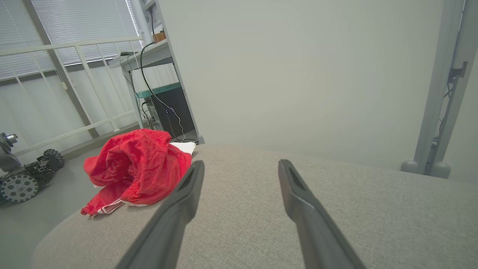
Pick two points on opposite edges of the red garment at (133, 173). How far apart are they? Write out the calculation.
Real size: about 13.9 cm
Edges: (125, 133), (140, 206)
Size in the image = sqrt((140 - 125)^2 + (206 - 133)^2) = 75 px
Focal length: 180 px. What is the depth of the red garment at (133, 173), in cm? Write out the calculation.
Distance from the camera = focal length * real size / size in the image = 180 * 13.9 / 75 = 33.4 cm
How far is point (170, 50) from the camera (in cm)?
91.3
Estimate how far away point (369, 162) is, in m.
0.57
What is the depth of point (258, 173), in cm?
37.6
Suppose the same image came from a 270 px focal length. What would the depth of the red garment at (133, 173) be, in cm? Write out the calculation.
Distance from the camera = focal length * real size / size in the image = 270 * 13.9 / 75 = 50.0 cm
